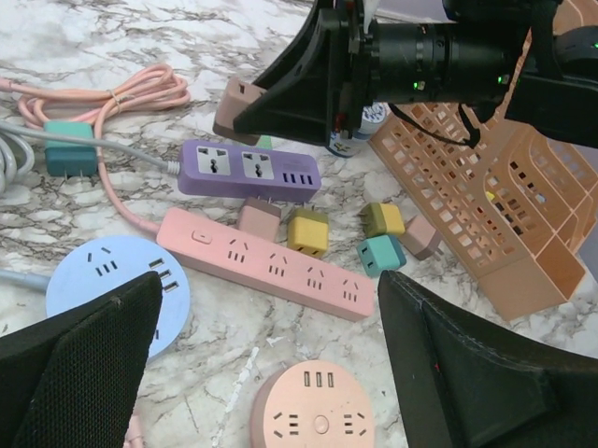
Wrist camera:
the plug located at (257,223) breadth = 4 cm
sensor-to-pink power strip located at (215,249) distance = 38 cm
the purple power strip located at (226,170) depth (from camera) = 42 cm
